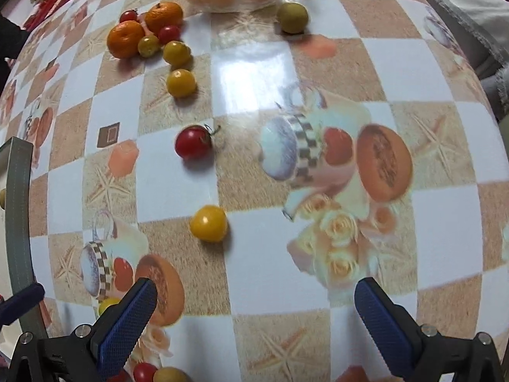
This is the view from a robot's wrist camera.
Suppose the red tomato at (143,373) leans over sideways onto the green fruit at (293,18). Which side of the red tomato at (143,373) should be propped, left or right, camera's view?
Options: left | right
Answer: right
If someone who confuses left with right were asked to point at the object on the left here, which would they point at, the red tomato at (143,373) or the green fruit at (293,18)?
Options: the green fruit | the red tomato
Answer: the green fruit
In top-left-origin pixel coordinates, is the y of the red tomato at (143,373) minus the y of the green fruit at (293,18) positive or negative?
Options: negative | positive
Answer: positive
